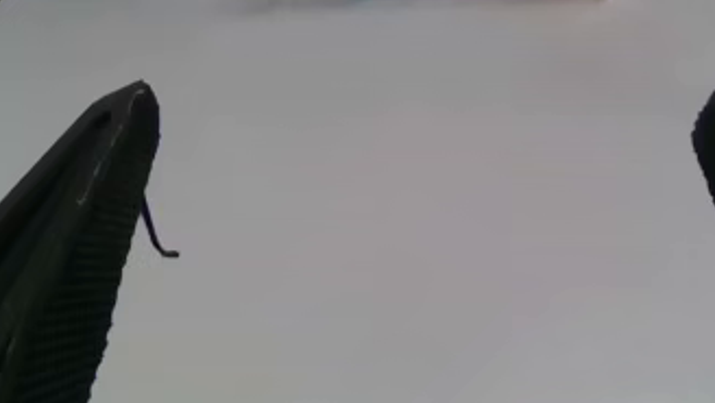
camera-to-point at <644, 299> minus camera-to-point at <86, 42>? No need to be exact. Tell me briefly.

About -6 inches.

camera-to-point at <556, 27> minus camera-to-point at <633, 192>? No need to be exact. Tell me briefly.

About 4 inches.

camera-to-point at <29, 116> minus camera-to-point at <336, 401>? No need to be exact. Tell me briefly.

About 5 inches.

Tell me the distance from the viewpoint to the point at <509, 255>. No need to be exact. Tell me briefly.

Somewhere near 13 inches.

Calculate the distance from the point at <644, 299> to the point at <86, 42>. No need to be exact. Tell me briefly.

It comes to 14 inches.

